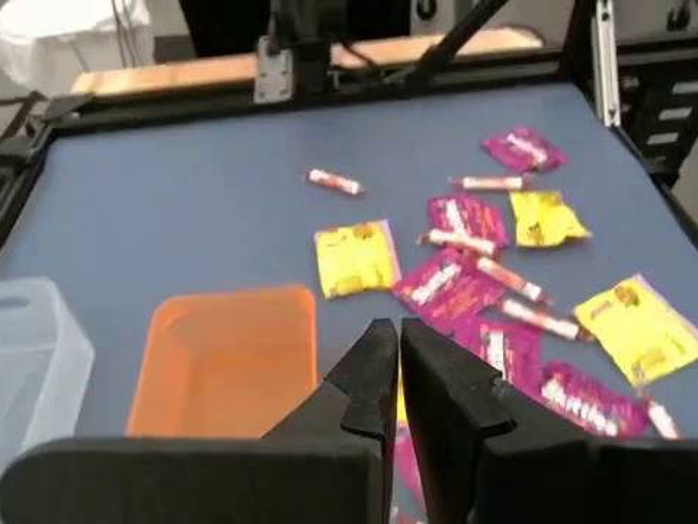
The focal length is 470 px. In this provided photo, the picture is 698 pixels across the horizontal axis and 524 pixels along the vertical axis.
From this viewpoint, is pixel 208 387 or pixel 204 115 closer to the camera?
pixel 208 387

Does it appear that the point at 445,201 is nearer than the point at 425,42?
Yes

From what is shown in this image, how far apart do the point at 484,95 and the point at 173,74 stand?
47.1 centimetres

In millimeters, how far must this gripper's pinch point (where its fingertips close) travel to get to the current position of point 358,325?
317

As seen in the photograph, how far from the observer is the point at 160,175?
0.590 meters

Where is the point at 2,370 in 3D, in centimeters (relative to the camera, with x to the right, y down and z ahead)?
(-31.0, 9.7, 41.9)

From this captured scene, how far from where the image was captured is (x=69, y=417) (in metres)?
0.375

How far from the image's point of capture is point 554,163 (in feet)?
1.777

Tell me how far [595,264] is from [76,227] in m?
0.557

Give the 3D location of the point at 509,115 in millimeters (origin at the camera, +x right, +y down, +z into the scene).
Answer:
(210, -191, 613)

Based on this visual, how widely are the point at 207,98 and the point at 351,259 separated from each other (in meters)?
0.377

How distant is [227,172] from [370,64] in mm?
263

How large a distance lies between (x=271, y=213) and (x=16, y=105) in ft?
9.084

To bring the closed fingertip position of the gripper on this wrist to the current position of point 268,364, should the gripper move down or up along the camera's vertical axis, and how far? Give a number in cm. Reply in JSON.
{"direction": "down", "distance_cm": 6.8}

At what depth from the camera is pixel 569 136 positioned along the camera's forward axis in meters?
0.576

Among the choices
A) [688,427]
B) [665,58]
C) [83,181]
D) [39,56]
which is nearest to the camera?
[688,427]

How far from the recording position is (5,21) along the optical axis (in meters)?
1.574

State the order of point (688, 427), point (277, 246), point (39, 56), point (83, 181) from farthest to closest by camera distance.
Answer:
point (39, 56), point (83, 181), point (277, 246), point (688, 427)

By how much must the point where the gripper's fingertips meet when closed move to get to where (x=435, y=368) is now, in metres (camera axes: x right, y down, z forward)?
(0.003, -0.002, -0.029)

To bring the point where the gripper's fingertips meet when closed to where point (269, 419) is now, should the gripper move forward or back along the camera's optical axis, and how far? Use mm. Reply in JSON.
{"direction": "forward", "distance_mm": 263}

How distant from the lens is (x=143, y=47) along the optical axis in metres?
1.628

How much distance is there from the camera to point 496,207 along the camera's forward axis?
50.4cm

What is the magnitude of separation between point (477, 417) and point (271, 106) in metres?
0.646

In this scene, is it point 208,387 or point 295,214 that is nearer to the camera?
point 208,387

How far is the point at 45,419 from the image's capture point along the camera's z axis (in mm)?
342

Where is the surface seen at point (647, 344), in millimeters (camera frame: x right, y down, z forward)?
(245, 67, 380)

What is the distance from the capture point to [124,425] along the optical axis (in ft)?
1.249
